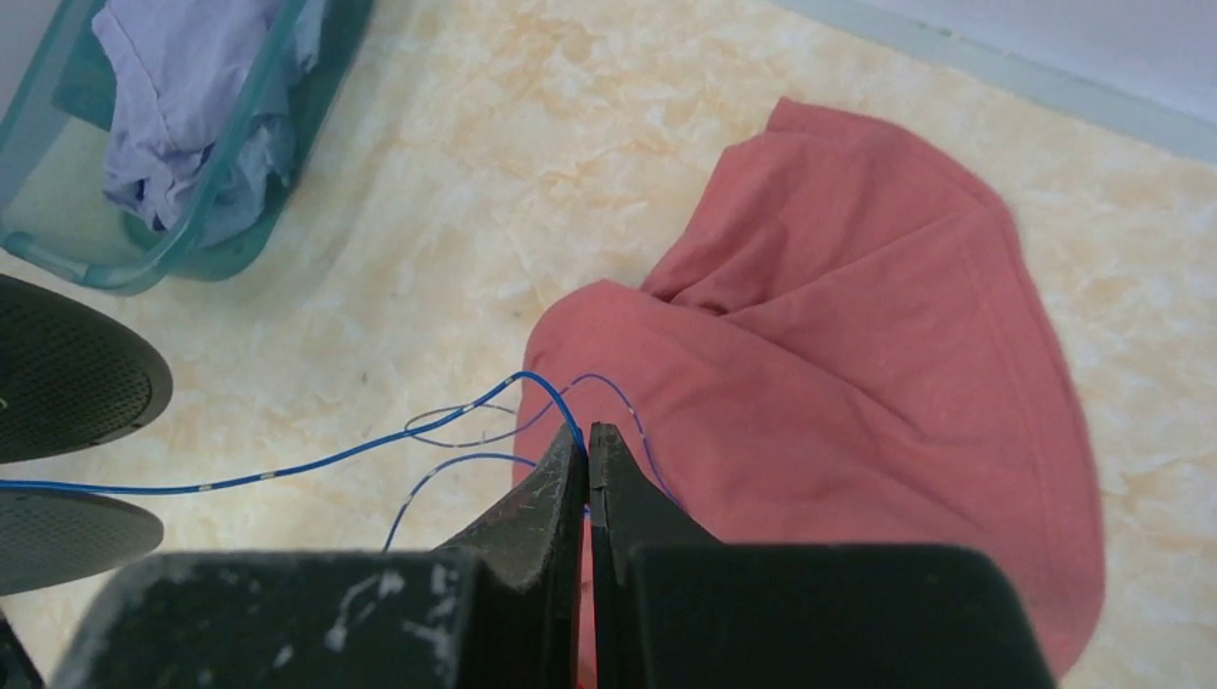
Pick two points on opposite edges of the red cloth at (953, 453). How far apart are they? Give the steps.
Actual size ≈ 27.3 cm
Endpoints: (692, 219), (1102, 587)
Size in the image = √((1102 - 692)² + (587 - 219)²) = 551 px
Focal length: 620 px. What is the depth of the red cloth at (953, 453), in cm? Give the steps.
Distance from the camera = focal length × actual size / size in the image = 620 × 27.3 / 551 = 30.7 cm
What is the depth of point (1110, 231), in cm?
31.9
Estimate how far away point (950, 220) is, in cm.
33.4
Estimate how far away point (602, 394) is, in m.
0.323
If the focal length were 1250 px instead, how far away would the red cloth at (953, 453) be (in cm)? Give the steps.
Distance from the camera = focal length × actual size / size in the image = 1250 × 27.3 / 551 = 61.9 cm
